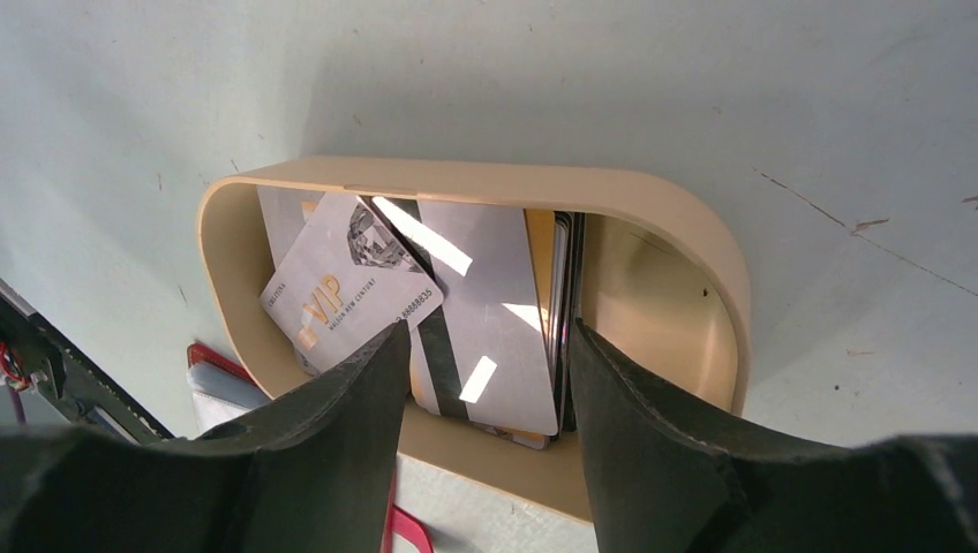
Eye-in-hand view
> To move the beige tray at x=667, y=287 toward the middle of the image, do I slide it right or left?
left
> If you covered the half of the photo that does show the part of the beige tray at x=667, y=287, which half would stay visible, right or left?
left
